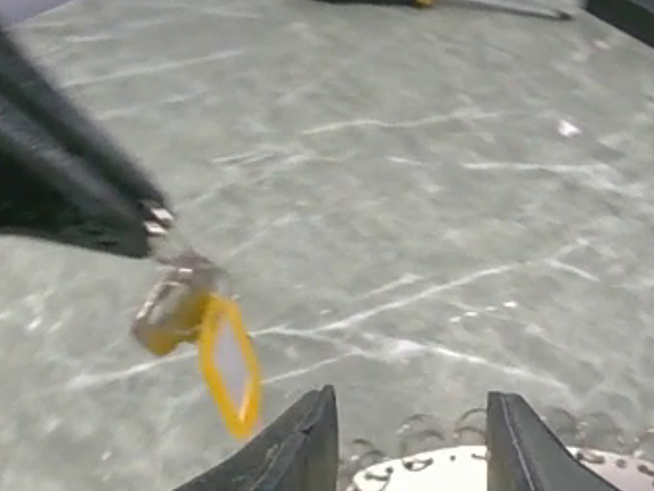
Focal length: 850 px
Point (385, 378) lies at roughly 413mm from the camera.
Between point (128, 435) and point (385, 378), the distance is 125mm.
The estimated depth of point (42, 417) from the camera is 428mm.
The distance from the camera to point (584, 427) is 380mm.
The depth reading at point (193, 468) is 398mm.
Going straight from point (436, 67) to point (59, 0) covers 295mm.
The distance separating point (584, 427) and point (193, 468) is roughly 182mm.
